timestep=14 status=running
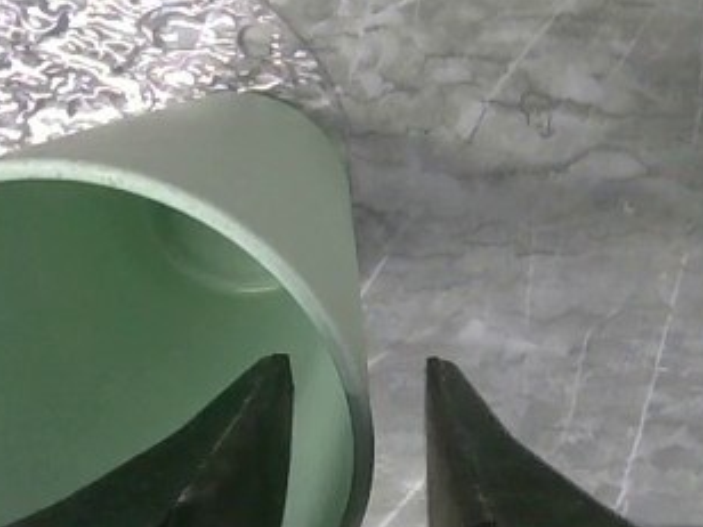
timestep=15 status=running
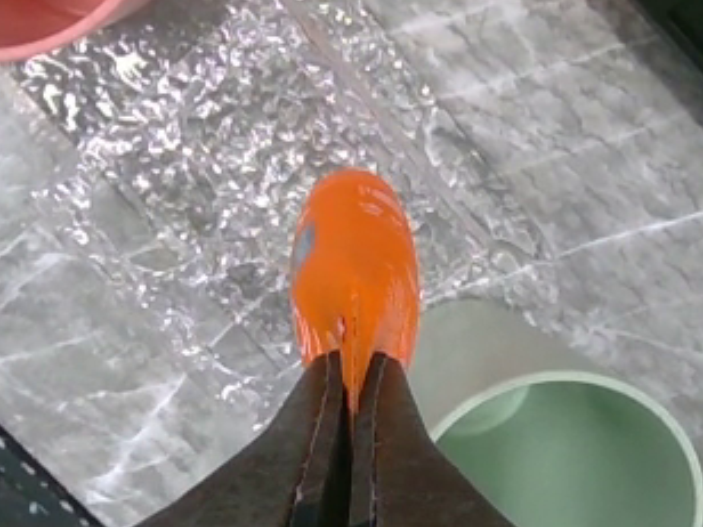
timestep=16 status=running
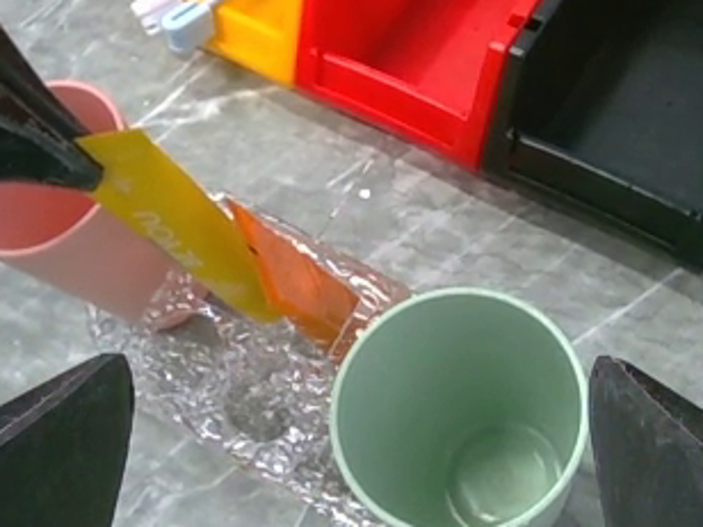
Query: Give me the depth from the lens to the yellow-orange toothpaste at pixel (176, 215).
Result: 34.3 centimetres.
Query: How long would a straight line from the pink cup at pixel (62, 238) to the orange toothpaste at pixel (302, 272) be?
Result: 10.2 centimetres.
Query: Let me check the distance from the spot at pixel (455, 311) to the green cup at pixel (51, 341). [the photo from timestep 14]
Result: 12.0 centimetres.
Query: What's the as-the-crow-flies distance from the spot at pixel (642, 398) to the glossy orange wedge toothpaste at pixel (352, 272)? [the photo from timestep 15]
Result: 10.9 centimetres.
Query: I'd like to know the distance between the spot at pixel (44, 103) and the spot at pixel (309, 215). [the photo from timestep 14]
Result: 13.0 centimetres.
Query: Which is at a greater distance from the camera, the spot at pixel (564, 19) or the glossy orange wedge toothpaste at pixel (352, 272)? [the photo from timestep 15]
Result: The spot at pixel (564, 19).
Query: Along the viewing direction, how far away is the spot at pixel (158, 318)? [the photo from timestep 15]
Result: 36.0 centimetres.
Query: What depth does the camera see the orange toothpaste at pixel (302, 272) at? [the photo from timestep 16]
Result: 34.9 centimetres.
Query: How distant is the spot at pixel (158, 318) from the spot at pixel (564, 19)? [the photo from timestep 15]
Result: 19.7 centimetres.
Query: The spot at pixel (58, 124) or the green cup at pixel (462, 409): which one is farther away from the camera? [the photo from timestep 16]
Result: The green cup at pixel (462, 409).
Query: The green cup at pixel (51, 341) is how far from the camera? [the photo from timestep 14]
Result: 19.2 centimetres.
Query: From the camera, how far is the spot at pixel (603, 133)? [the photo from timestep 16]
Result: 46.8 centimetres.
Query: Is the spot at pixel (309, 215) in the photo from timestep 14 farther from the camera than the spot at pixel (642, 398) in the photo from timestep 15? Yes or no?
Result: No.
